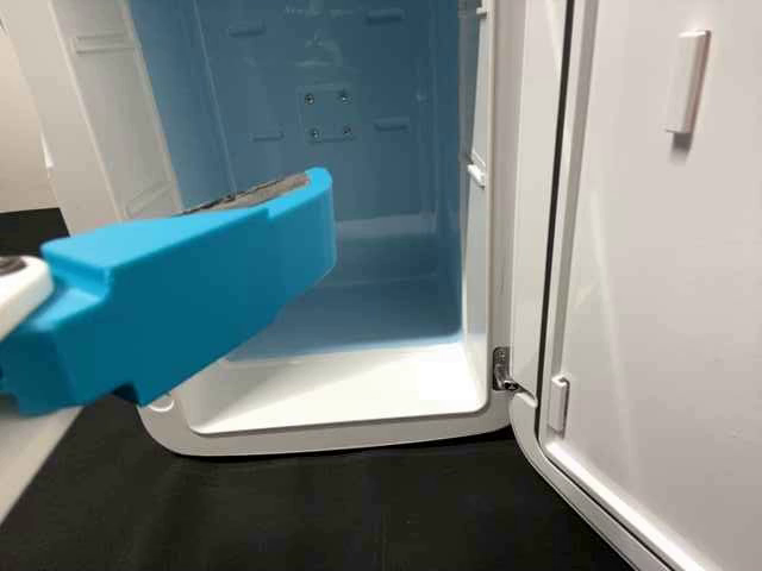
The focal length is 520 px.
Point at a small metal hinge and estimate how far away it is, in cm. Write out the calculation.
Position in the image: (501, 356)
Edge pixels: (496, 349), (507, 390)
Apparent size = √((507 − 496)² + (390 − 349)²) = 42 px
Real size ≈ 2.9 cm
Distance from the camera = focal length × real size / apparent size = 520 × 2.9 / 42 = 35.9 cm
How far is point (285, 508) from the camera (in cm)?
34.7
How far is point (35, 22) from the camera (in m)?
0.250
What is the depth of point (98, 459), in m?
0.405
